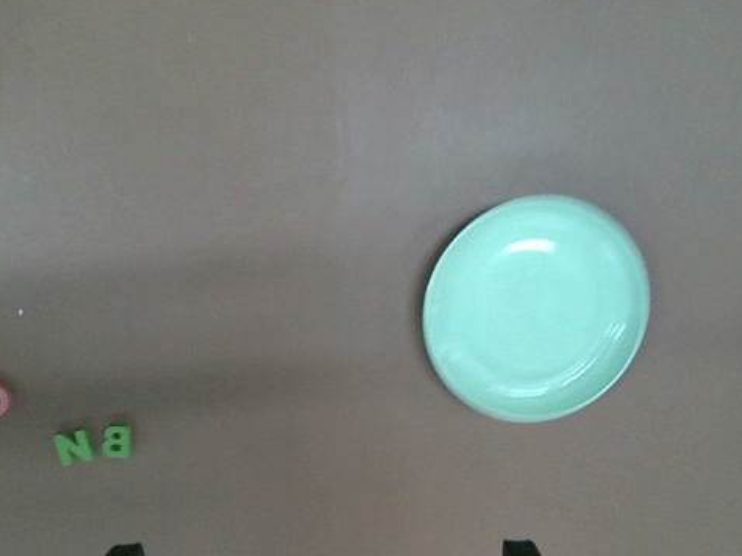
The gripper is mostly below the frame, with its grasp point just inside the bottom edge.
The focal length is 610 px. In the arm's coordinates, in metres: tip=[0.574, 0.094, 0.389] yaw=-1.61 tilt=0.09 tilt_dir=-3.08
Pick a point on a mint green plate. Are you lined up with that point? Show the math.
Mint green plate: at (536, 303)
Where the gripper would land: (344, 312)
Offset right in the picture ≈ 0.174 m
Offset up in the picture ≈ 0.007 m
Picture right, in the arm's axes = (cos(yaw), sin(yaw)) = (cos(-1.61), sin(-1.61)) = (-0.039, -0.999)
Picture up, in the arm's axes = (-sin(yaw), cos(yaw)) = (0.999, -0.039)
Move = offset right × picture right + offset up × picture up = 0.174 × (-0.039, -0.999) + 0.007 × (0.999, -0.039) = (0.000, -0.174) m
Target = tip + move = (0.574, 0.094) + (0.000, -0.174) = (0.574, -0.080) m
Length of the move = √(0.000² + (-0.174)²) = 0.174 m
Lined up (within 0.02 m)? 0.174 ≥ 0.02, so no
